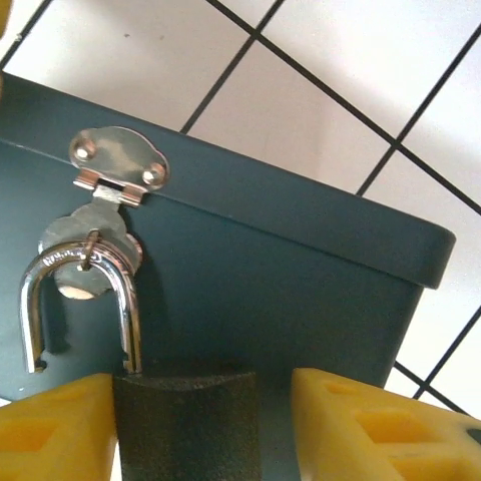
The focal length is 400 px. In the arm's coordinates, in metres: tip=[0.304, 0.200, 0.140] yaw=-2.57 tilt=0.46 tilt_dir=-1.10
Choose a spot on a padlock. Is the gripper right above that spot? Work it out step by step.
Padlock: at (184, 431)
Going straight down, the gripper lands at: (202, 390)
Error right in the picture ≈ -0.004 m
Error up in the picture ≈ -0.003 m
Picture right, in the arm's axes = (cos(yaw), sin(yaw)) = (cos(-2.57), sin(-2.57)) = (-0.841, -0.541)
Picture up, in the arm's axes = (-sin(yaw), cos(yaw)) = (0.541, -0.841)
Move = error right × picture right + error up × picture up = -0.004 × (-0.841, -0.541) + (-0.003) × (0.541, -0.841) = (0.002, 0.005) m
Goal = tip + move = (0.304, 0.200) + (0.002, 0.005) = (0.306, 0.205) m
Length of the move = √(0.002² + 0.005²) = 0.005 m
Lined up (within 0.02 m)? 0.005 < 0.02, so yes
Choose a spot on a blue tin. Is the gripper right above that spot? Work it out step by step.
Blue tin: at (275, 281)
Going straight down, the gripper lands at: (202, 390)
Error right in the picture ≈ 0.018 m
Error up in the picture ≈ 0.026 m
Picture right, in the arm's axes = (cos(yaw), sin(yaw)) = (cos(-2.57), sin(-2.57)) = (-0.841, -0.541)
Picture up, in the arm's axes = (-sin(yaw), cos(yaw)) = (0.541, -0.841)
Move = error right × picture right + error up × picture up = 0.018 × (-0.841, -0.541) + 0.026 × (0.541, -0.841) = (-0.001, -0.032) m
Goal = tip + move = (0.304, 0.200) + (-0.001, -0.032) = (0.303, 0.168) m
Length of the move = √((-0.001)² + (-0.032)²) = 0.032 m
Lined up (within 0.02 m)? 0.032 ≥ 0.02, so no
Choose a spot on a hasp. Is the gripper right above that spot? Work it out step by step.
Hasp: at (117, 160)
Going straight down, the gripper lands at: (202, 390)
Error right in the picture ≈ -0.019 m
Error up in the picture ≈ 0.054 m
Picture right, in the arm's axes = (cos(yaw), sin(yaw)) = (cos(-2.57), sin(-2.57)) = (-0.841, -0.541)
Picture up, in the arm's axes = (-sin(yaw), cos(yaw)) = (0.541, -0.841)
Move = error right × picture right + error up × picture up = -0.019 × (-0.841, -0.541) + 0.054 × (0.541, -0.841) = (0.045, -0.035) m
Goal = tip + move = (0.304, 0.200) + (0.045, -0.035) = (0.349, 0.165) m
Length of the move = √(0.045² + (-0.035)²) = 0.057 m
Lined up (within 0.02 m)? 0.057 ≥ 0.02, so no
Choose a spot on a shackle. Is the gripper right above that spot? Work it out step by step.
Shackle: at (127, 311)
Going straight down, the gripper lands at: (202, 390)
Error right in the picture ≈ -0.017 m
Error up in the picture ≈ 0.020 m
Picture right, in the arm's axes = (cos(yaw), sin(yaw)) = (cos(-2.57), sin(-2.57)) = (-0.841, -0.541)
Picture up, in the arm's axes = (-sin(yaw), cos(yaw)) = (0.541, -0.841)
Move = error right × picture right + error up × picture up = -0.017 × (-0.841, -0.541) + 0.020 × (0.541, -0.841) = (0.025, -0.008) m
Goal = tip + move = (0.304, 0.200) + (0.025, -0.008) = (0.329, 0.192) m
Length of the move = √(0.025² + (-0.008)²) = 0.026 m
Lined up (within 0.02 m)? 0.026 ≥ 0.02, so no
